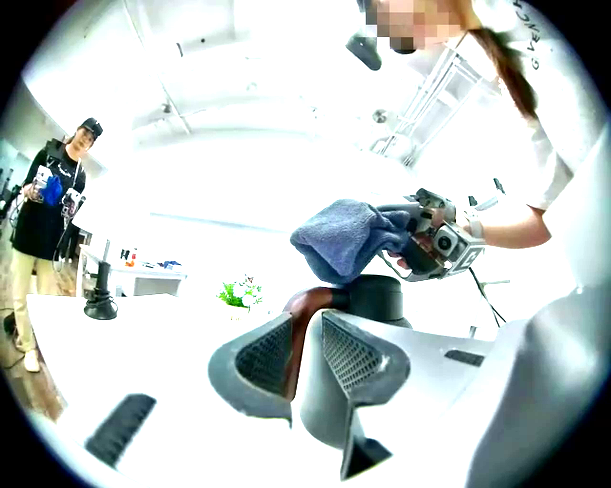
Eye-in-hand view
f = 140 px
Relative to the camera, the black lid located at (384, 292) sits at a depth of 0.4 ft.
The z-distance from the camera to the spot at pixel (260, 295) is 1.6 ft.
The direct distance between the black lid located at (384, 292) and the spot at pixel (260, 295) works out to 1.4 ft.
